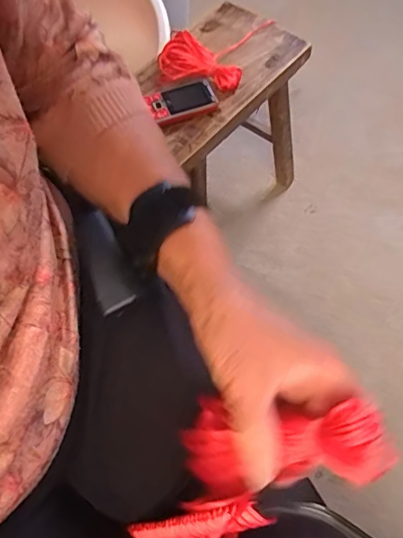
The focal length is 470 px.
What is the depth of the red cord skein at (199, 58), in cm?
74.5
